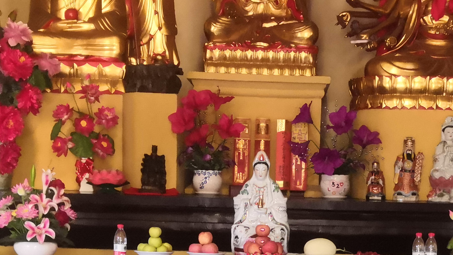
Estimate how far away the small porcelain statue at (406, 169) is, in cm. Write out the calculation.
Edge pixels: (412, 137), (403, 201)
True size ≈ 37.9 cm
Size in pixels = √((412 − 403)² + (201 − 137)²) = 65 px
Focal length ≈ 910 px
Depth = focal length × true size ÷ size in pixels = 910 × 37.9 ÷ 65 = 530.6 cm
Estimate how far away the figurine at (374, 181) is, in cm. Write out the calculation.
Edge pixels: (375, 160), (375, 201)
True size ≈ 23.9 cm
Size in pixels = 201 − 160 = 41 px
Depth = focal length × true size ÷ size in pixels = 910 × 23.9 ÷ 41 = 530.5 cm
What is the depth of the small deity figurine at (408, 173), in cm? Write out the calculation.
Edge pixels: (412, 137), (403, 201)
True size ≈ 38.2 cm
Size in pixels = √((412 − 403)² + (201 − 137)²) = 65 px
Depth = focal length × true size ÷ size in pixels = 910 × 38.2 ÷ 65 = 534.8 cm
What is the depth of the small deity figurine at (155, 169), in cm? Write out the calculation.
Edge pixels: (153, 144), (153, 192)
True size ≈ 28.1 cm
Size in pixels = 192 − 144 = 48 px
Depth = focal length × true size ÷ size in pixels = 910 × 28.1 ÷ 48 = 532.7 cm
